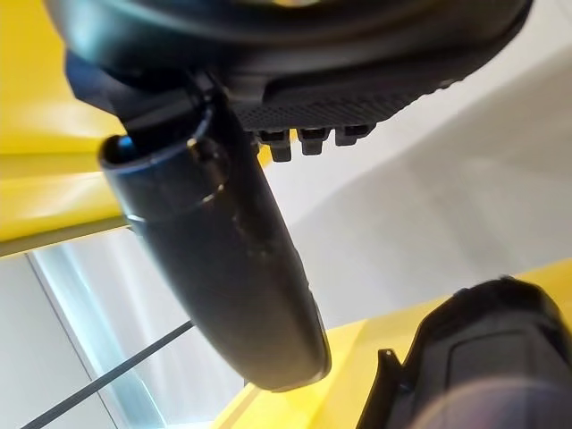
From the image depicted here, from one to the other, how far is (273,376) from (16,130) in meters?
0.18

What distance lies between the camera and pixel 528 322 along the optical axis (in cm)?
11.9

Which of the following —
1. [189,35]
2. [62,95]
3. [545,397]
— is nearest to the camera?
[189,35]

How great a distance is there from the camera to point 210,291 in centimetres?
6.8

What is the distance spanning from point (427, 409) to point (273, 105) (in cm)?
14.8

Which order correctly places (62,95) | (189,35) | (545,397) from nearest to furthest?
(189,35), (545,397), (62,95)

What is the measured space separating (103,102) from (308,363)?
9.2cm

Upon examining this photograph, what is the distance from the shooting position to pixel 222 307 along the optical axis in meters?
0.07

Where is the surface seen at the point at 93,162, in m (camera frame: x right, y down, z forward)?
(-0.131, -0.040, 0.184)

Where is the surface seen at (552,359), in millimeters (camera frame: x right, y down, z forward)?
(106, 55, 103)

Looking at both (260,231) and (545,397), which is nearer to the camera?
(260,231)

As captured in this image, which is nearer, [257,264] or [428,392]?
[257,264]

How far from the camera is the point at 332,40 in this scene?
4.9cm

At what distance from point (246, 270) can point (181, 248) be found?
16 mm

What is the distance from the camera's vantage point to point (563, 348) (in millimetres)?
104

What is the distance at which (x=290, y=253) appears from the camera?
0.08 meters

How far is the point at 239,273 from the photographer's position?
0.223ft

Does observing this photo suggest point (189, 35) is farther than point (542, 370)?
No

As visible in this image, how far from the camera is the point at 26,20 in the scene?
0.344ft

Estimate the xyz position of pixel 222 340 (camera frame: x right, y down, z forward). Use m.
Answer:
(-0.018, 0.035, 0.079)

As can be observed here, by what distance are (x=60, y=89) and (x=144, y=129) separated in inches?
4.86

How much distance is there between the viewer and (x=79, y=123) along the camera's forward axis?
0.16m

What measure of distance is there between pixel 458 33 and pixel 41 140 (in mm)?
207
